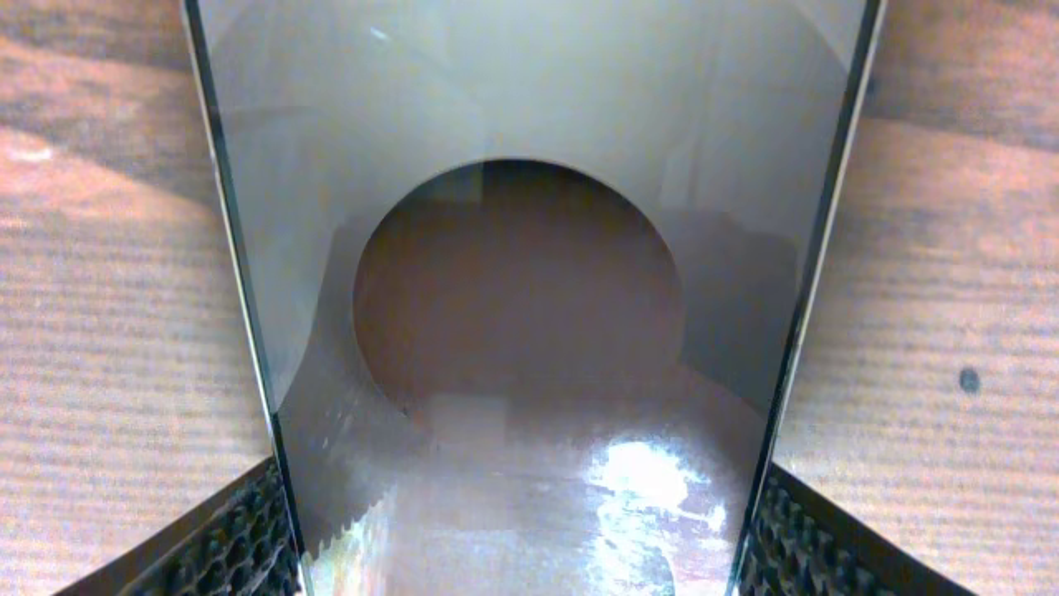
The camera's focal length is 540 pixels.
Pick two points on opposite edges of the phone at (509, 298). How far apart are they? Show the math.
Physical span ≈ 8.8 cm
Opposite edges: (242, 298), (811, 298)
Apparent span = 811 - 242 = 569 px
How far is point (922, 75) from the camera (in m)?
0.07
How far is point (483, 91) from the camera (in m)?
0.07
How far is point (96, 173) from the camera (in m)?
0.08
